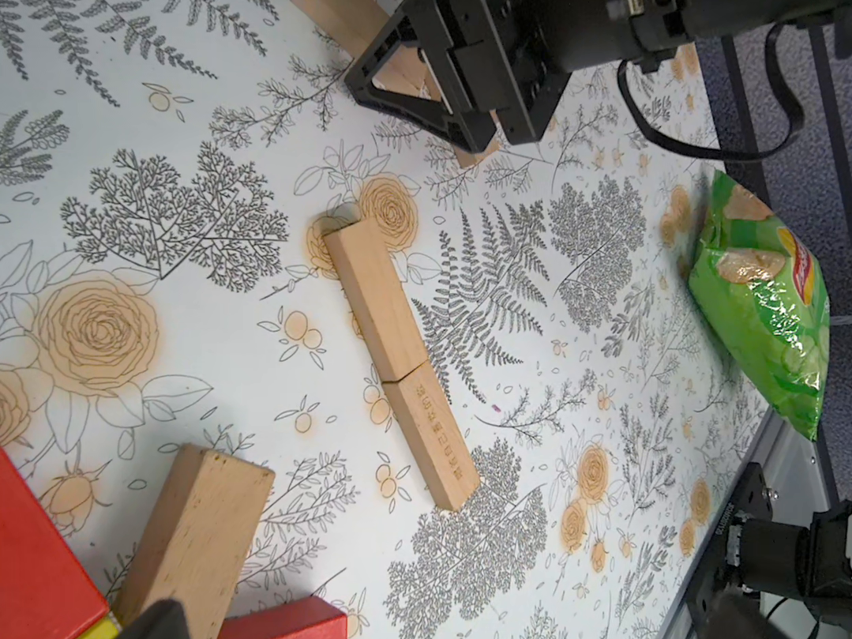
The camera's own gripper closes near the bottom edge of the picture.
How far forward until the jaws are level with the plain wood block at (202,526) in mm? Leave out the unit. 74
Which way must you shift to be aligned with the plain wood block at (202,526): left or right? left
